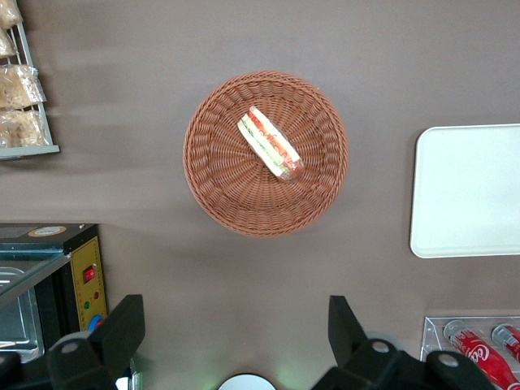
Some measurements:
Comparing the black machine with the cream tray, the object at greater depth is the cream tray.
The width across the round reddish-brown basket works out to twenty-nine centimetres.
The span of the sandwich from edge to edge is five centimetres.
The range from the camera to the sandwich is fifty centimetres.
